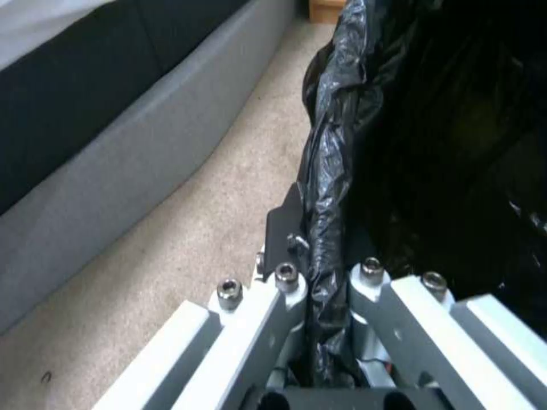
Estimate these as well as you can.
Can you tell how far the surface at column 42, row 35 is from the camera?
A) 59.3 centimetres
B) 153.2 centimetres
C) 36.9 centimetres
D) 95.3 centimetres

C) 36.9 centimetres

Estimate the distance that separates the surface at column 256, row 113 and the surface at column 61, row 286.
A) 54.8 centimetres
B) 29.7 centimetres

A) 54.8 centimetres

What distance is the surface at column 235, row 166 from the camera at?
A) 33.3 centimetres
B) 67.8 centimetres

B) 67.8 centimetres

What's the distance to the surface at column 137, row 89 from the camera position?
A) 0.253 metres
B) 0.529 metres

B) 0.529 metres

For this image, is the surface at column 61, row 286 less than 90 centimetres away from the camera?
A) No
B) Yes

B) Yes

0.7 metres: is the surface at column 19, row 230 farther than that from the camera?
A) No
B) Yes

A) No

